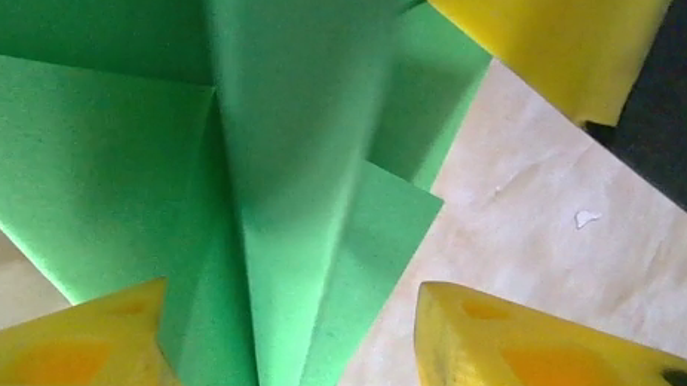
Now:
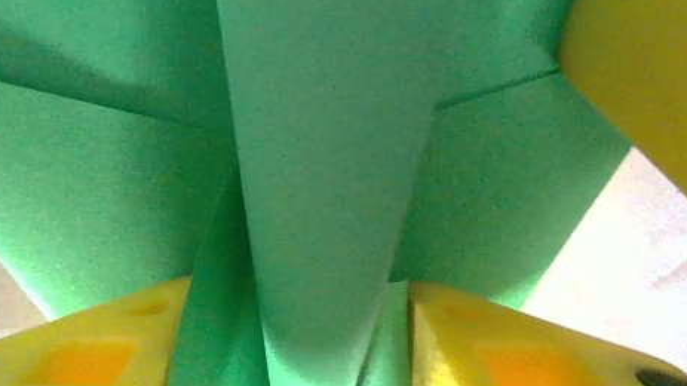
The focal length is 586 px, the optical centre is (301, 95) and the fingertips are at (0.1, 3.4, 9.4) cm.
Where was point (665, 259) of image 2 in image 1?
[500, 176]
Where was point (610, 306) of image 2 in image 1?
[461, 219]
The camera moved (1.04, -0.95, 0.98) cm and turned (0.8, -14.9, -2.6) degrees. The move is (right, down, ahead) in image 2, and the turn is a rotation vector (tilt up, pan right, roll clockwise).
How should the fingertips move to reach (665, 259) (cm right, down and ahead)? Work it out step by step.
Same point in image 1: (500, 176)
Lens distortion: small
Corrected for the turn = (500, 176) rotated by (-0.8, 14.9, 2.6) degrees = (687, 210)
Disparity in y = 210 − 259 = -49 px
Pixels from centre = 210 − 95 = 115 px
Depth = (focal length × move down − pixels from centre × move ahead) ÷ disparity = (586 × (-0.95) − 115 × 0.98) ÷ (-49) = (-556.7 − 112.7) ÷ (-49) = -669.4 ÷ (-49) = 13.7 cm
Right of the camera = (x − centre x) × depth ÷ focal length = (665 − 301) × 13.7 ÷ 586 = 8.5 cm
Down from the camera = (y − centre y) × depth ÷ focal length = (259 − 95) × 13.7 ÷ 586 = 3.8 cm
From the fingertips = (right, down, depth) − fingertips = (8.5, 3.8, 13.7) − (0.1, 3.4, 9.4) = (8.4, 0.4, 4.3) cm
Would closing now pinch that exact spot? no
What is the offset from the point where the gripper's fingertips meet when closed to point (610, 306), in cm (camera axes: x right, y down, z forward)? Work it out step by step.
Same point in image 1: (461, 219)
Lens distortion: small
Corrected for the turn = (461, 219) rotated by (-0.8, 14.9, 2.6) degrees = (635, 254)
Disparity in y = 254 − 306 = -52 px
Pixels from centre = 254 − 95 = 159 px
Depth = (focal length × move down − pixels from centre × move ahead) ÷ disparity = (586 × (-0.95) − 159 × 0.98) ÷ (-52) = (-556.7 − 155.82) ÷ (-52) = -712.52 ÷ (-52) = 13.7 cm
Right of the camera = (x − centre x) × depth ÷ focal length = (610 − 301) × 13.7 ÷ 586 = 7.2 cm
Down from the camera = (y − centre y) × depth ÷ focal length = (306 − 95) × 13.7 ÷ 586 = 4.9 cm
From the fingertips = (right, down, depth) − fingertips = (7.2, 4.9, 13.7) − (0.1, 3.4, 9.4) = (7.1, 1.5, 4.3) cm
Would closing now pinch that exact spot? no
